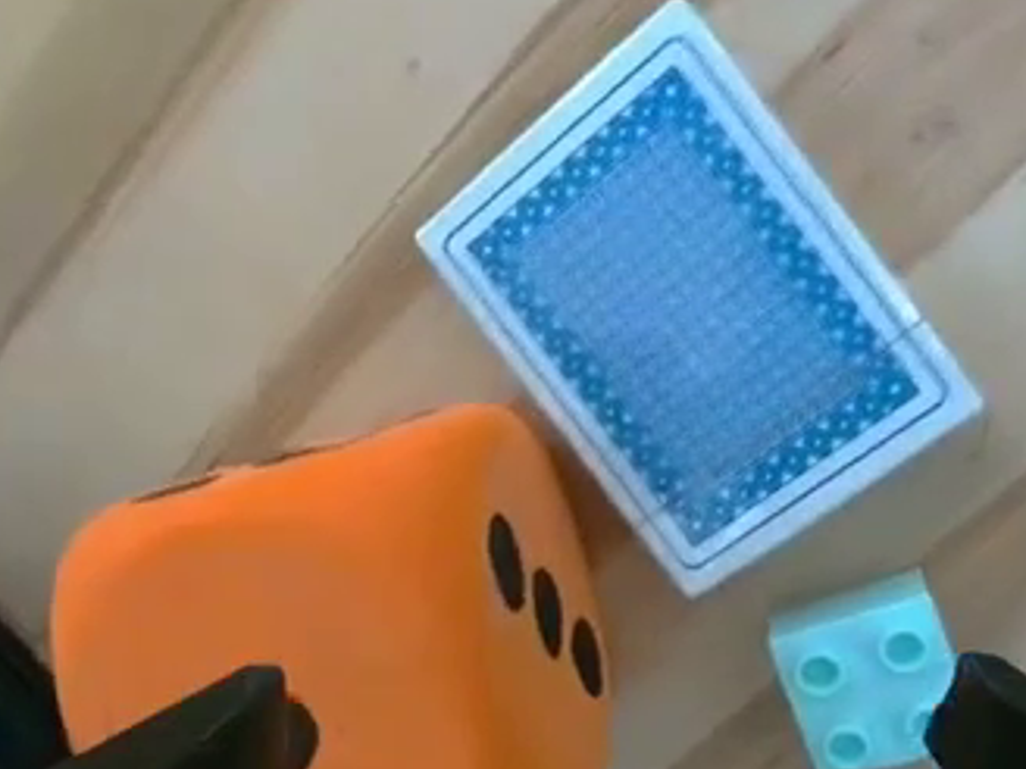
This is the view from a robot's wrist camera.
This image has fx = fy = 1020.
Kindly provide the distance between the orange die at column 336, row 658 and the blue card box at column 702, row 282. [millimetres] 96 mm
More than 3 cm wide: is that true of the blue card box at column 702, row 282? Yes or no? yes
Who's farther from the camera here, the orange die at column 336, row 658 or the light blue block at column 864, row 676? the light blue block
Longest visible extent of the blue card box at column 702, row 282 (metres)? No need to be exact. 0.09 m
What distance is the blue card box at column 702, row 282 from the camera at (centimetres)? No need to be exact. 19 cm
